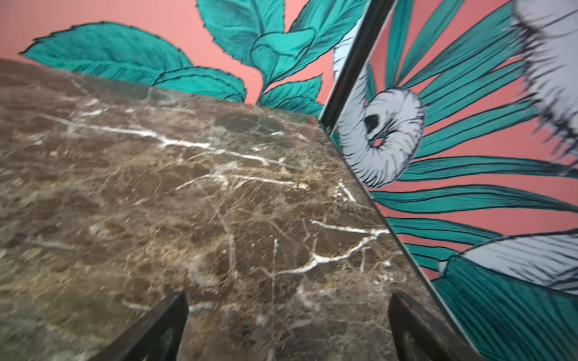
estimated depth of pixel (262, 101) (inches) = 18.1
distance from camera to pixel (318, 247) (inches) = 8.9
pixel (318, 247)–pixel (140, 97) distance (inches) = 13.3
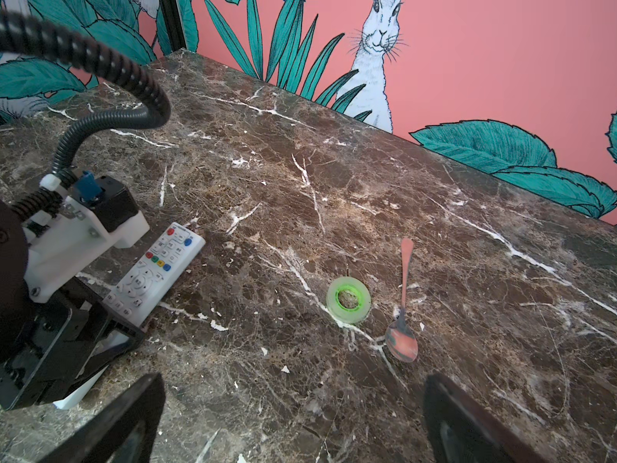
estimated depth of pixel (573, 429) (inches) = 10.4
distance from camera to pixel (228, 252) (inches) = 13.2
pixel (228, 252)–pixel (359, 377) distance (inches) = 8.2
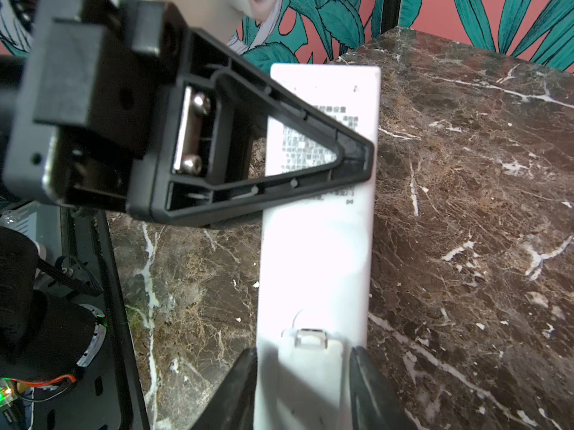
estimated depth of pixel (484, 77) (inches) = 15.7
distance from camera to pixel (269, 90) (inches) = 3.7
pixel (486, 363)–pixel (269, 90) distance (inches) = 9.7
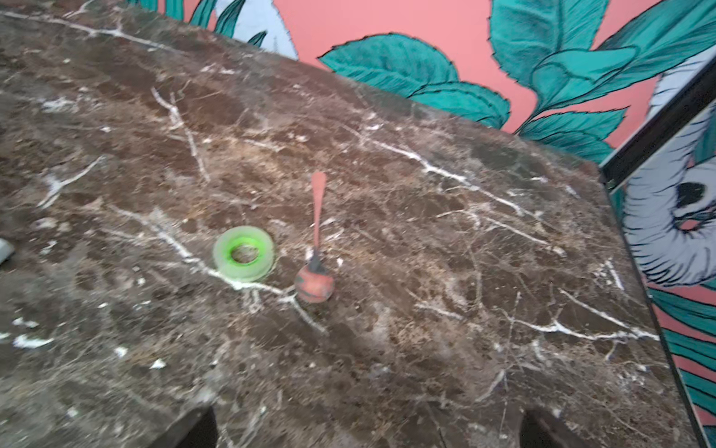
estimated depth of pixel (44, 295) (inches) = 9.3
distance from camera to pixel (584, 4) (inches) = 16.7
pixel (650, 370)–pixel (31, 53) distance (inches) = 30.6
